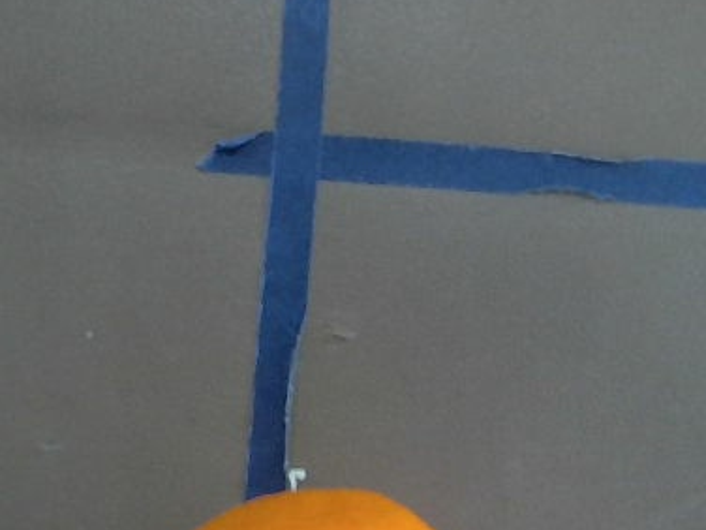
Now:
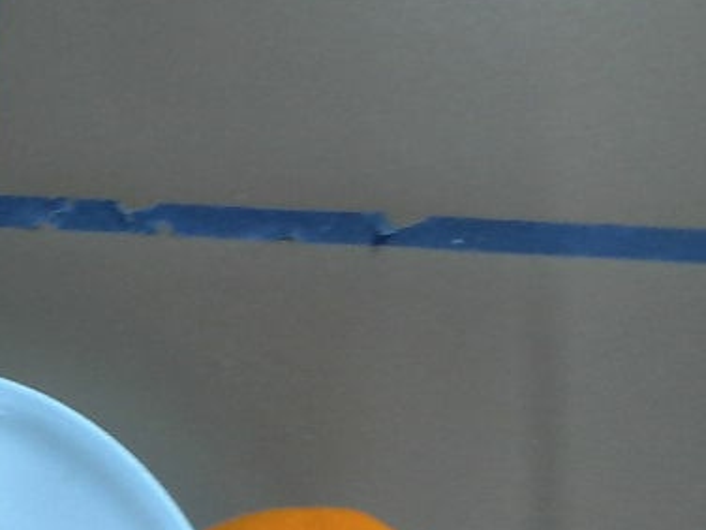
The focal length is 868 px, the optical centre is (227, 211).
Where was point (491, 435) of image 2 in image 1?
out of view
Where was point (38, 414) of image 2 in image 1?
out of view
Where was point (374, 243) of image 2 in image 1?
out of view
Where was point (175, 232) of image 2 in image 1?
out of view
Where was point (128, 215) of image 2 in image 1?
out of view
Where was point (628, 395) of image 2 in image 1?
out of view
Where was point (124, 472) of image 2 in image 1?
out of view
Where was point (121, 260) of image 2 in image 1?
out of view
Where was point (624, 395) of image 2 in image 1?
out of view
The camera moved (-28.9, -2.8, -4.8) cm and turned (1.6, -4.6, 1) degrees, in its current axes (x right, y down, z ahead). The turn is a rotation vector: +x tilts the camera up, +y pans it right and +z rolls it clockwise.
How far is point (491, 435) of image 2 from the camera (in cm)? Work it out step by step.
Same point in image 1: out of view, so can't triangulate
Depth ≈ 24.8 cm
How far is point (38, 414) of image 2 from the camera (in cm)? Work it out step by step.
Same point in image 1: out of view, so can't triangulate
Depth ≈ 24.6 cm
